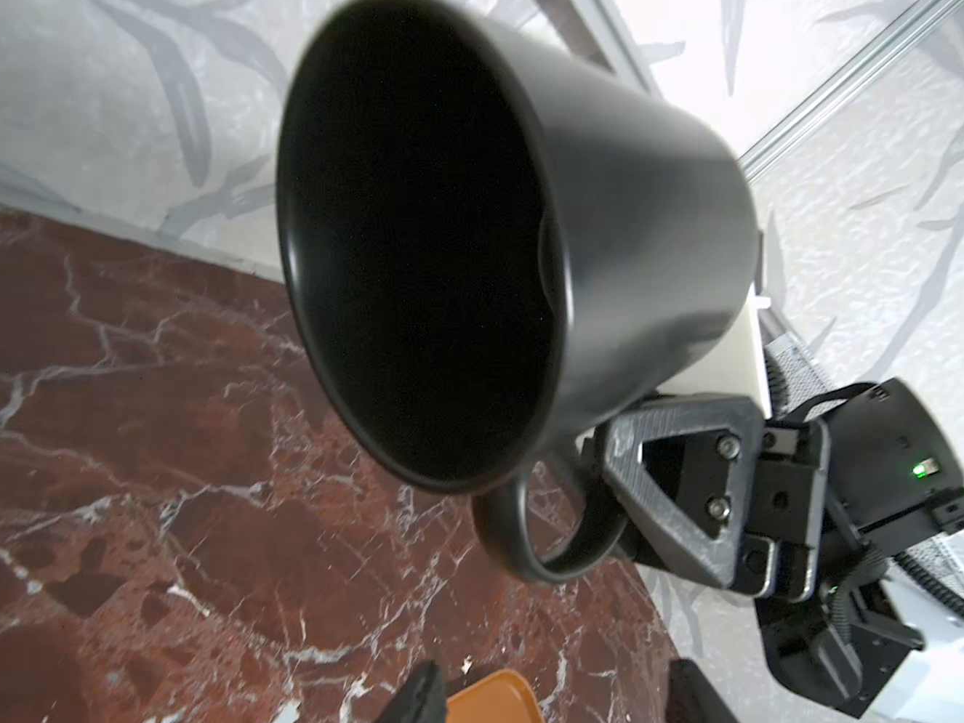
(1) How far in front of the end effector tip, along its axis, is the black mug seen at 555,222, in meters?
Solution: Close to 0.006 meters.
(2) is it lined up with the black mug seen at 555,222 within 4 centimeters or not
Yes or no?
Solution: No
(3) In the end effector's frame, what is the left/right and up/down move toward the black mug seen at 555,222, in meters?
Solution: It's 0.001 meters to the right and 0.079 meters up.
